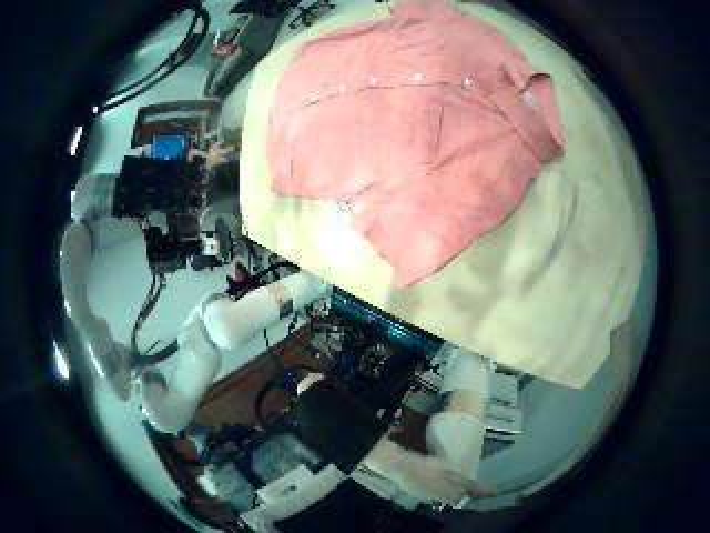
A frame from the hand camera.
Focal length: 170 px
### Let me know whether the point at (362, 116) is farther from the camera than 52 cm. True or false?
false

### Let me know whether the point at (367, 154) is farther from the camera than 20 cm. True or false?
true

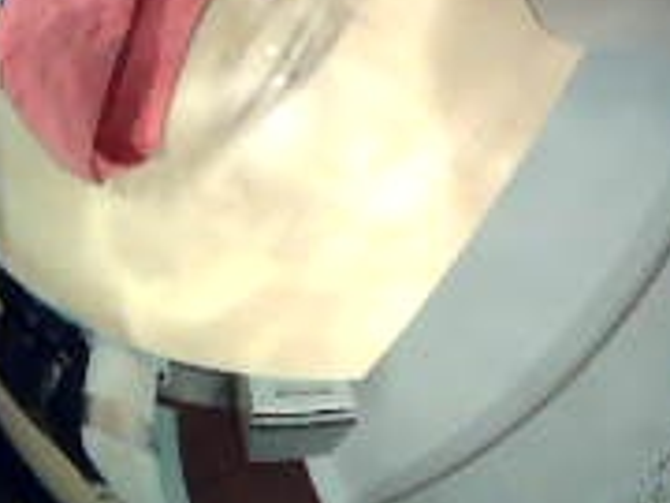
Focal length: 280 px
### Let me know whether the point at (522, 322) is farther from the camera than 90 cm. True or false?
false

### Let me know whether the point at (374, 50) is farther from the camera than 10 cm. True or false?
true

